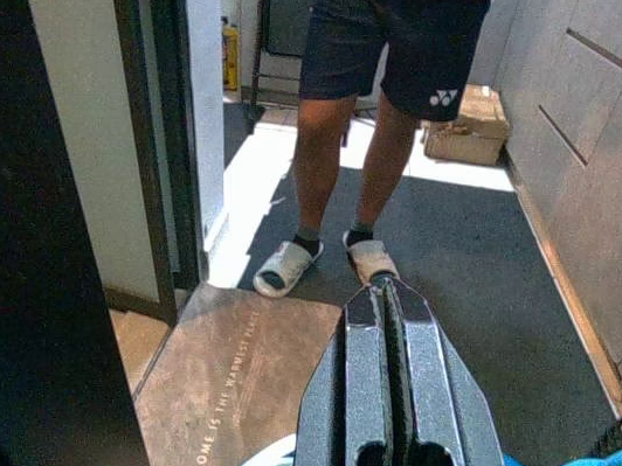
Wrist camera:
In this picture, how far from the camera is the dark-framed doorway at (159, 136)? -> Along the camera's viewing axis, the dark-framed doorway at (159, 136) is 36.0 in out.
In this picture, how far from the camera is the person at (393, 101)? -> Along the camera's viewing axis, the person at (393, 101) is 40.2 in out.
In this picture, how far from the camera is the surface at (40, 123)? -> Along the camera's viewing axis, the surface at (40, 123) is 7.4 in out.
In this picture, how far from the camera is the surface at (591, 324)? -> Along the camera's viewing axis, the surface at (591, 324) is 42.5 in out.
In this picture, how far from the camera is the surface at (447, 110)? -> Along the camera's viewing axis, the surface at (447, 110) is 39.8 in out.
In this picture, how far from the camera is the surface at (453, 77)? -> Along the camera's viewing axis, the surface at (453, 77) is 38.2 in out.
